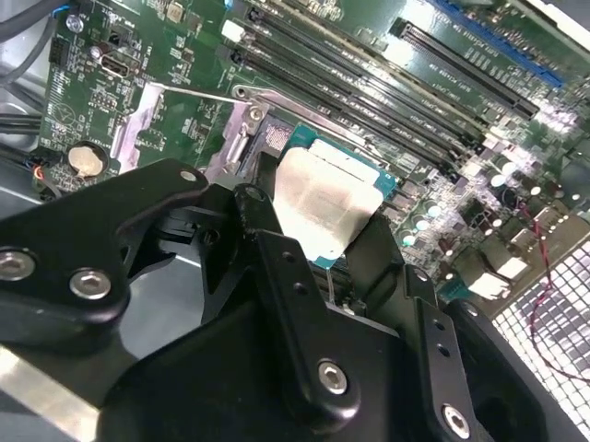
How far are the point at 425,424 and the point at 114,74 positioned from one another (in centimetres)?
19.8

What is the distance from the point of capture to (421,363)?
0.081 metres

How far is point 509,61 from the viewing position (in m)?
0.191

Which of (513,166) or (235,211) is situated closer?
(235,211)

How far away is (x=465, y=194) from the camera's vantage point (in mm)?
235

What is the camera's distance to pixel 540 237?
230 mm

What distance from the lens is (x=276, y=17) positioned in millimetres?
177

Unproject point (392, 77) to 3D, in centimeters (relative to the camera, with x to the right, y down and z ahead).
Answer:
(5.3, -7.6, 19.5)

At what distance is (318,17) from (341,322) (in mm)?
155

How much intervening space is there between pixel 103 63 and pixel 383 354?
186 mm

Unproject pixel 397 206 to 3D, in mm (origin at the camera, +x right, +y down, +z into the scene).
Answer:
(67, -7, 236)

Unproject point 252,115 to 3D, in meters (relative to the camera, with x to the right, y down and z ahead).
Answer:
(-0.023, -0.056, 0.200)

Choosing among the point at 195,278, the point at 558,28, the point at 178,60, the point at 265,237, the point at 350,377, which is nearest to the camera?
the point at 350,377

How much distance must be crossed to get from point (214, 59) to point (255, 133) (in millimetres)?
45

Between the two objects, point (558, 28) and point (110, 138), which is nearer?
point (558, 28)

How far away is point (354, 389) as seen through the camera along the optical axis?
0.210 feet

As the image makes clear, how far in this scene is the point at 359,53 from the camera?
189 millimetres

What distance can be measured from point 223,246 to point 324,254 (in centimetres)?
6.4

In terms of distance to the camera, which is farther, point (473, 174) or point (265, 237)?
point (473, 174)

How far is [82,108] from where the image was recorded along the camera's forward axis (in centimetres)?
20.5

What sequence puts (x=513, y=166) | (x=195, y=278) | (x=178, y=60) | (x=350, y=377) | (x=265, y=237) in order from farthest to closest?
1. (x=195, y=278)
2. (x=513, y=166)
3. (x=178, y=60)
4. (x=265, y=237)
5. (x=350, y=377)

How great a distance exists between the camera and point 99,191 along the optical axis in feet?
0.276

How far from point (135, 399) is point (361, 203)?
110 millimetres
